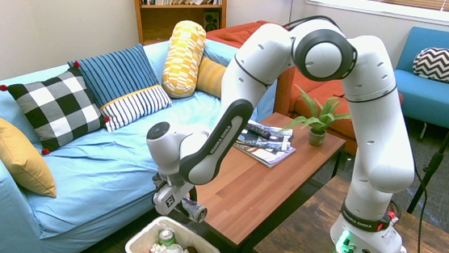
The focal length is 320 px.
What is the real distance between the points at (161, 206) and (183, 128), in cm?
23.8
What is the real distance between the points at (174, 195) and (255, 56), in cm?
46.8
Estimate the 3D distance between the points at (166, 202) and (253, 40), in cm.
50.4
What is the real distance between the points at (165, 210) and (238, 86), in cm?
42.7
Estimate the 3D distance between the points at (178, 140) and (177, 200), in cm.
21.2
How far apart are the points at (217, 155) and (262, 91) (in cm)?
18.5
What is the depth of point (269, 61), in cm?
69.4
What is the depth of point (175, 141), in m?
0.84
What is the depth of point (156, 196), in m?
0.90
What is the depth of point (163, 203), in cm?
91.2
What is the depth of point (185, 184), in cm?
97.0
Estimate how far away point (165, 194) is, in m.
0.91
